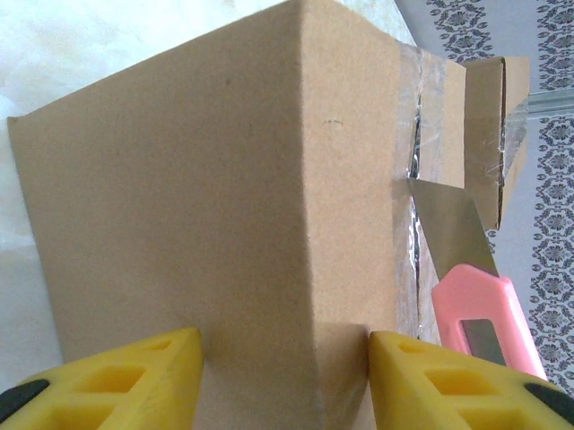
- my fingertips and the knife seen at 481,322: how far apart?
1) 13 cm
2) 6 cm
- 2) 6 cm
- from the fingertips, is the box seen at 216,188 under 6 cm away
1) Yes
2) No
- 1) Yes
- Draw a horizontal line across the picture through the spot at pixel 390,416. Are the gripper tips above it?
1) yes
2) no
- 1) yes
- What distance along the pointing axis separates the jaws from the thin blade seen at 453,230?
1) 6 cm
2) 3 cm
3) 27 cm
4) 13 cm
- 2) 3 cm
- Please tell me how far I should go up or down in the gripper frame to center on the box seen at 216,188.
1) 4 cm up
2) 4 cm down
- 1) 4 cm up
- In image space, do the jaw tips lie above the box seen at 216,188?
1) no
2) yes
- 1) no
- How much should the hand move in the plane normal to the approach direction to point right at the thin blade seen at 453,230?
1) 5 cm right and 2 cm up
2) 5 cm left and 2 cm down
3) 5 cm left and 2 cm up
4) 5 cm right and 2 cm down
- 1) 5 cm right and 2 cm up
